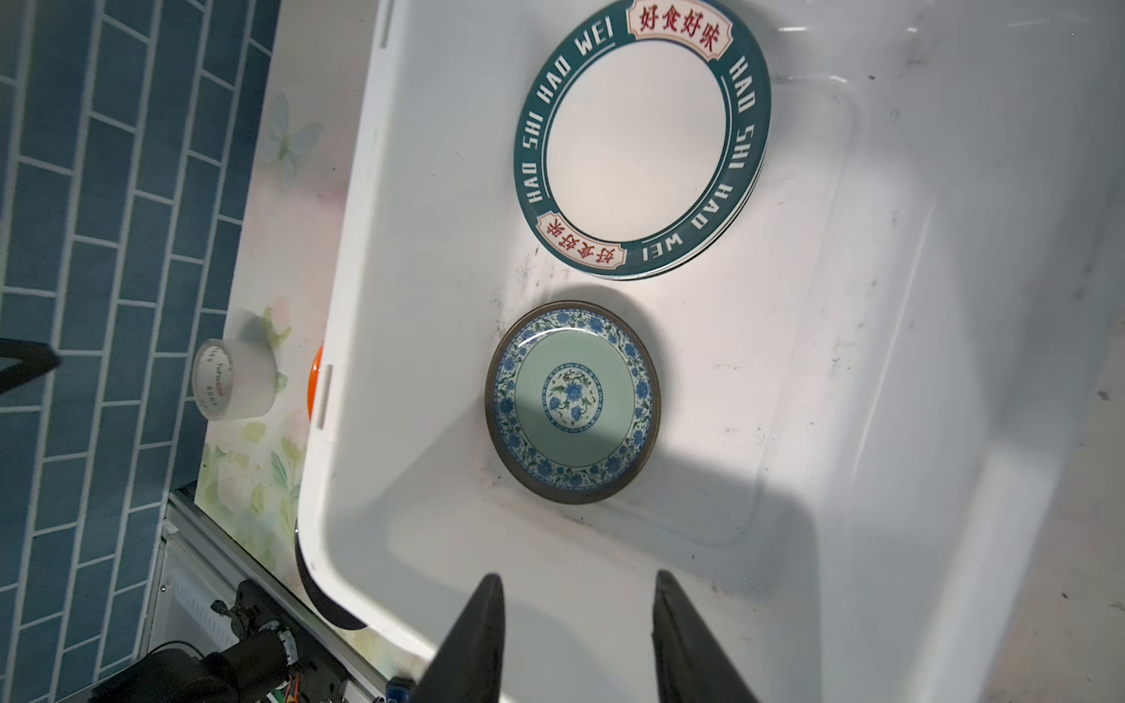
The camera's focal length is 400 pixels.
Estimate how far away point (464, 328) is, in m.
0.317
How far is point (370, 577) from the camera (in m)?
0.239
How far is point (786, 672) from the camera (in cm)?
22.8
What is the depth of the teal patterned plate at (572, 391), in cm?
34.0
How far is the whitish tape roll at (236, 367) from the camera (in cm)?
48.2
